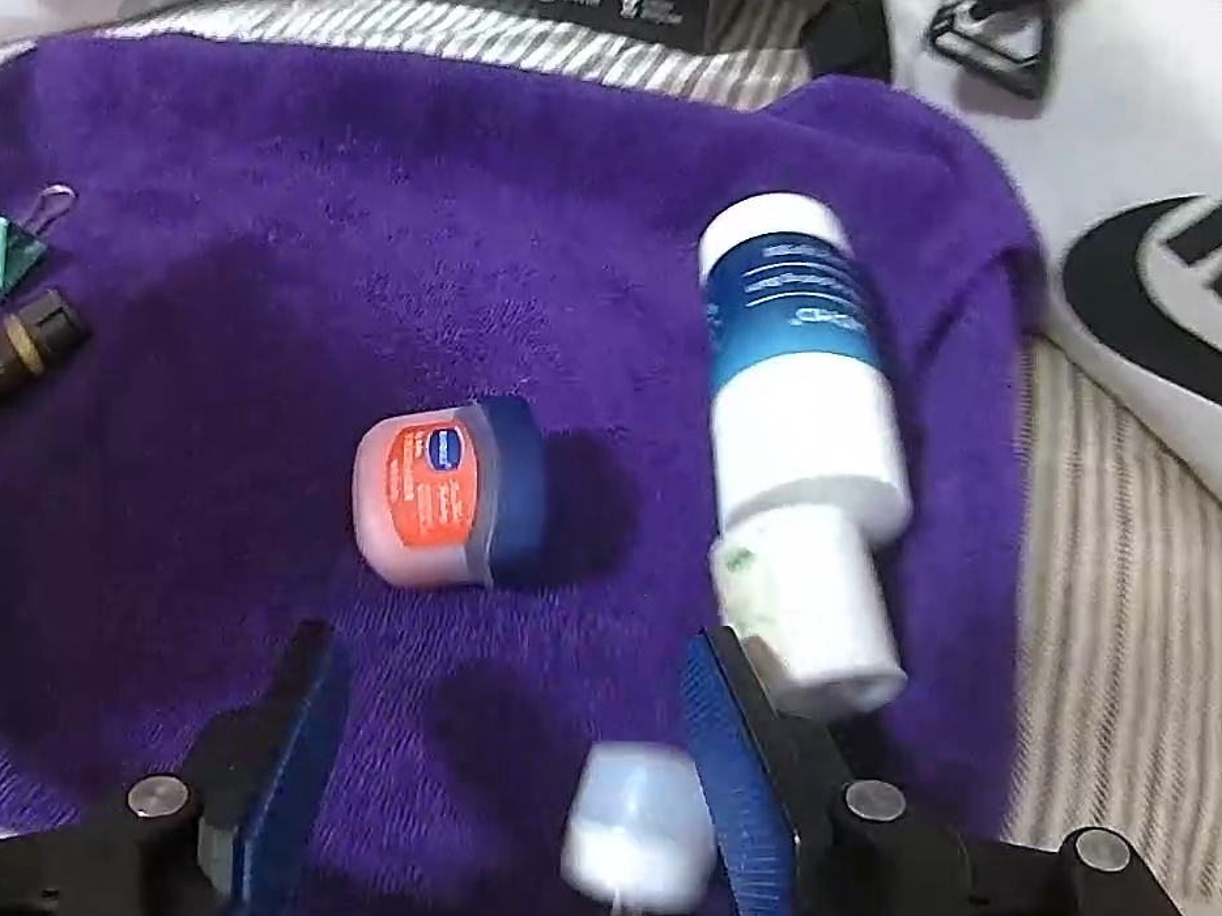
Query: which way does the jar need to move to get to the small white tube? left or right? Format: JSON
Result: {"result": "right"}
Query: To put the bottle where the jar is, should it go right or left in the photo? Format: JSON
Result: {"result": "left"}
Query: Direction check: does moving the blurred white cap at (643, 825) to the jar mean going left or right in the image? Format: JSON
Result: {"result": "left"}
